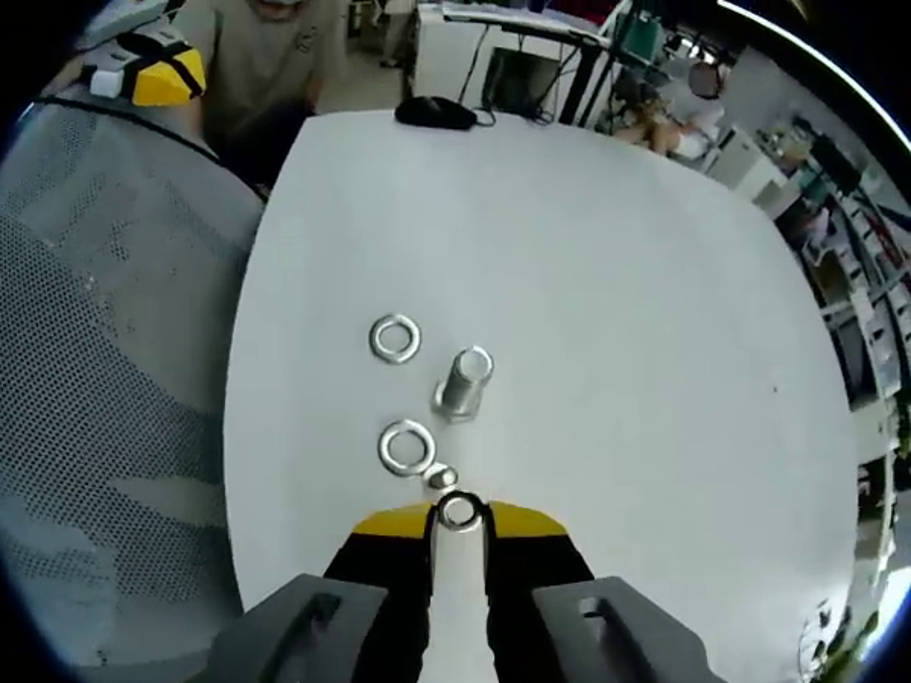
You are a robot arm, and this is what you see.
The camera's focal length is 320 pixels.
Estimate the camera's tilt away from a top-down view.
27 degrees
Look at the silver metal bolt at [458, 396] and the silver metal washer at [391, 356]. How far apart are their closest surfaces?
27 mm
